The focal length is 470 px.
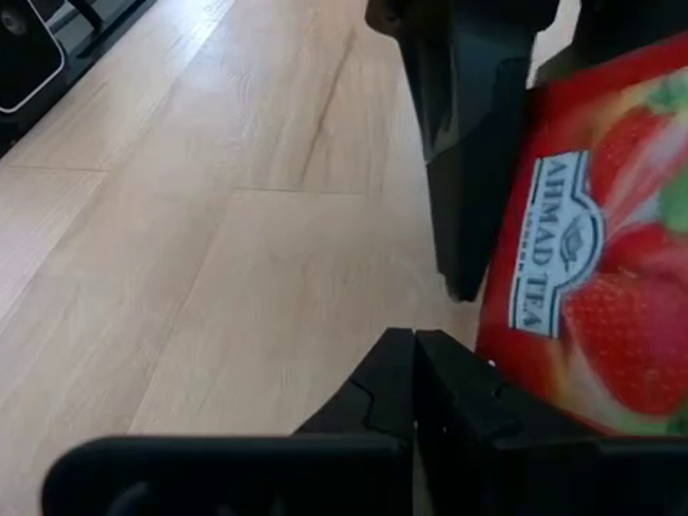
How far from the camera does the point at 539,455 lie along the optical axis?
0.150ft

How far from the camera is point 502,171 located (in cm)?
10.5

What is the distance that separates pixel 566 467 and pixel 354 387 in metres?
0.037

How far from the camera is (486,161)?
10.6cm

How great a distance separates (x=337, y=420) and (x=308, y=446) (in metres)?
0.027

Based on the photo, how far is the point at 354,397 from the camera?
0.228ft

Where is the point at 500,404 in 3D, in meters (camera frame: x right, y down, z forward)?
(0.023, 0.021, 0.066)

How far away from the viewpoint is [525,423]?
6.1 centimetres

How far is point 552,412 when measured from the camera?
64 mm

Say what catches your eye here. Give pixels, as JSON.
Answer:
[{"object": "sachet", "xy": [638, 288]}]

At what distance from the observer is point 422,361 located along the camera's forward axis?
0.291 feet

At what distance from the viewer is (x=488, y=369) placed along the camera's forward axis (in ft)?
0.261

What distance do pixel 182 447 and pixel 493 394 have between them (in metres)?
0.049

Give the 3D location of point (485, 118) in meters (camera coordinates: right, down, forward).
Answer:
(0.032, -0.032, 0.104)
